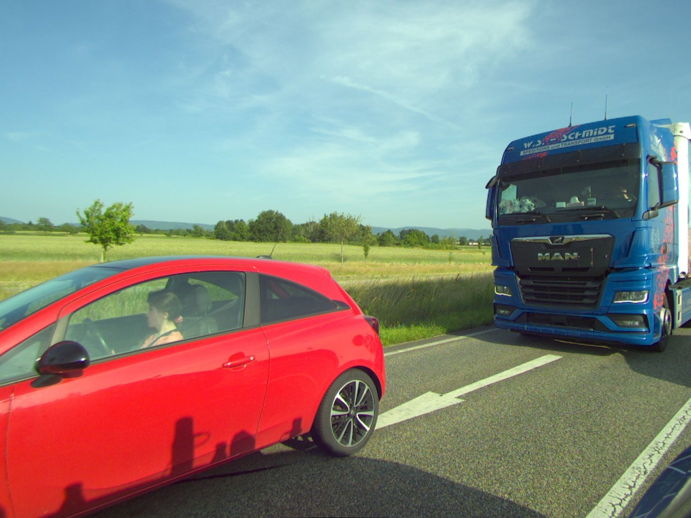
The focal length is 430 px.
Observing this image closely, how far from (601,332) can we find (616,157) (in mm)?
2584

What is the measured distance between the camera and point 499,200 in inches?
311

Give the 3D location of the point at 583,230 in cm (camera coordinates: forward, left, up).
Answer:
(677, -371, 44)

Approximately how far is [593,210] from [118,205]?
82.1 ft

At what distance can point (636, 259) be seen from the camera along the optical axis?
6.31 meters

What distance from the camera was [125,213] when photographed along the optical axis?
24434mm

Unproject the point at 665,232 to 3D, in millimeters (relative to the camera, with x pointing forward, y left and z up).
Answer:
(6871, -5056, 398)

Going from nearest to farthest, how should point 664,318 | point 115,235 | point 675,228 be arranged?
point 664,318
point 675,228
point 115,235

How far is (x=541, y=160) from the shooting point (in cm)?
742

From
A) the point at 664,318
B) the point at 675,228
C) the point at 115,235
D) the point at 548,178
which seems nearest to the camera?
the point at 664,318

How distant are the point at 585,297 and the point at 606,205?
139 cm

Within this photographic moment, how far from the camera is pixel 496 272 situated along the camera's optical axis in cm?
782

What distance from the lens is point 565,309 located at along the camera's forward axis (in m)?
7.03

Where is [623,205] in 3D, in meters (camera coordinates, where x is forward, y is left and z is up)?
(6.47, -4.14, 0.77)

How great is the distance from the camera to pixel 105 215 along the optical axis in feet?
80.0

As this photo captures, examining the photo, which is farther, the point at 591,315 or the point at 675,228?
the point at 675,228

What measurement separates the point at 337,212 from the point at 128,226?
1464cm

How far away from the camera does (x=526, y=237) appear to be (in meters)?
7.35

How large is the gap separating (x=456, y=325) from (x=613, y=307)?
317cm

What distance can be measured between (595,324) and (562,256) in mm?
1135

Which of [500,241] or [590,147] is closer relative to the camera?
[590,147]

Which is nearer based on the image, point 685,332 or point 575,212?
point 575,212

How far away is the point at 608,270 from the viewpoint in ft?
21.5
